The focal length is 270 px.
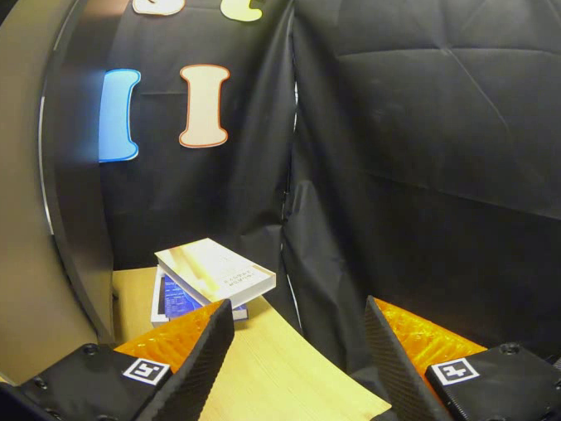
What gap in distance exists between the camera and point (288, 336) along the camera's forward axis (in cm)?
51.2

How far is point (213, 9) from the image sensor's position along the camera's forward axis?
2.041ft

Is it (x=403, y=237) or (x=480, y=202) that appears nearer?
(x=480, y=202)

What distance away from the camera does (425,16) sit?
387mm

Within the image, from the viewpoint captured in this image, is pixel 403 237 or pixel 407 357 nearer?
pixel 407 357

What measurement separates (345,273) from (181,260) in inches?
20.56

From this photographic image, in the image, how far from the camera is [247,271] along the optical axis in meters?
0.571

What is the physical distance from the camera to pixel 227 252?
641 mm

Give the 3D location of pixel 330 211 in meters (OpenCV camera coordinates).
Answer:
(0.160, 0.005, 0.834)

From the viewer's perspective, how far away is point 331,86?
0.684 metres

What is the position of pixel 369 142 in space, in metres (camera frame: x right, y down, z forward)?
(0.228, -0.195, 0.625)

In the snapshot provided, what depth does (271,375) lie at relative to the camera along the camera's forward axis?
409mm

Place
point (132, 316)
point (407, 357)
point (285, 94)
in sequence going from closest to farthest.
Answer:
1. point (407, 357)
2. point (132, 316)
3. point (285, 94)

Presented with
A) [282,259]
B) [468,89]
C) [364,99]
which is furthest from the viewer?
[282,259]

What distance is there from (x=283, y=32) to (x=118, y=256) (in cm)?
104.2

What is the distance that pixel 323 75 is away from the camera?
70.1cm

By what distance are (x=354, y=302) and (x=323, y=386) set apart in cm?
47.7

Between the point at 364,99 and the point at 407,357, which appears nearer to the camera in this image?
the point at 407,357

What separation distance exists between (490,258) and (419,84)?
468 millimetres

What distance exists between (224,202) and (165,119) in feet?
1.173

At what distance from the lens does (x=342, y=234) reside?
0.803 m

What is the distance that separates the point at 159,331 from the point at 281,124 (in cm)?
85.0

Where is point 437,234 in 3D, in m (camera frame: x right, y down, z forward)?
(0.354, 0.066, 0.522)
